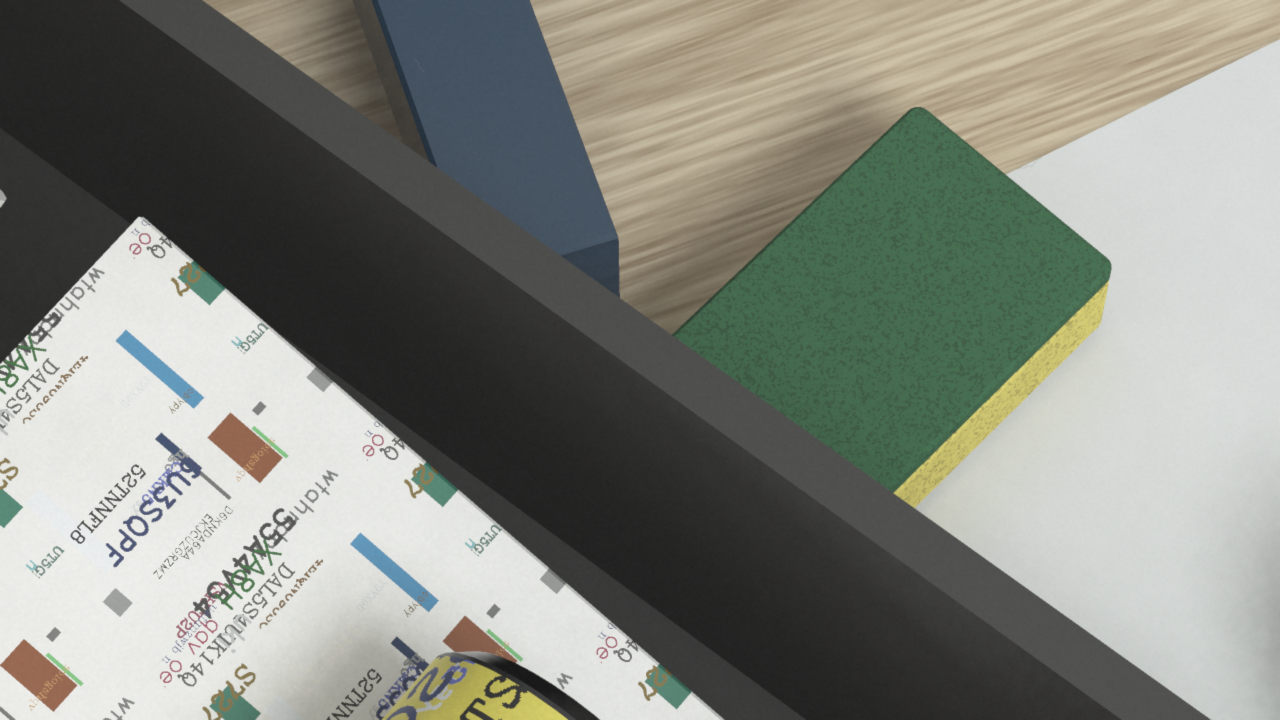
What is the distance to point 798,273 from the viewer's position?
3.339 feet

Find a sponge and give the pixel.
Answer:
(907, 307)

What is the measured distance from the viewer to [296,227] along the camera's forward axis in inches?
38.50

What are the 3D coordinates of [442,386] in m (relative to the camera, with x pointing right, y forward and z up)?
(-0.042, 0.994, -0.006)

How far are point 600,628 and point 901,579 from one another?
0.068 meters

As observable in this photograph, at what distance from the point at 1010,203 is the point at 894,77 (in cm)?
6.2

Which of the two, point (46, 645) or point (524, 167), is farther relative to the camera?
point (524, 167)

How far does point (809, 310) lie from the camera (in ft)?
3.326

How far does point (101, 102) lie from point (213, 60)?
0.070m

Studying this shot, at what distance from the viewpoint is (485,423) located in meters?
0.993

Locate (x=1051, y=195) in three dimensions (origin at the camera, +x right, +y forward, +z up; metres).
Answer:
(0.094, 1.059, 0.038)

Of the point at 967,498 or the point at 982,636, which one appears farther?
the point at 967,498

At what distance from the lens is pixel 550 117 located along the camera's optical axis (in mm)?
1024

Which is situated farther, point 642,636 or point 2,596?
point 642,636

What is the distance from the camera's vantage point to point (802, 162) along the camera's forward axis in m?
1.063

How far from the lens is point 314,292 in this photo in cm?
100.3

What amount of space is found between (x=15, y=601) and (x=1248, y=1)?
34.2cm

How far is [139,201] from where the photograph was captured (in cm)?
103.6
